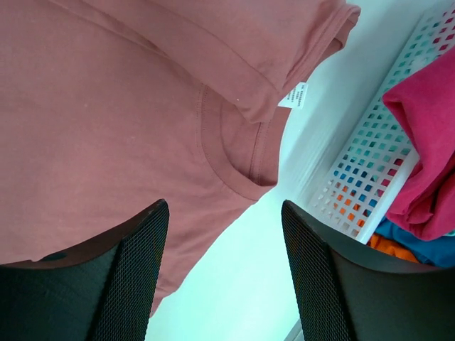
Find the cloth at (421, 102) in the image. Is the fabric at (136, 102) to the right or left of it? left
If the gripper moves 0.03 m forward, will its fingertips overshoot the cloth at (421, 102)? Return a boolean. false
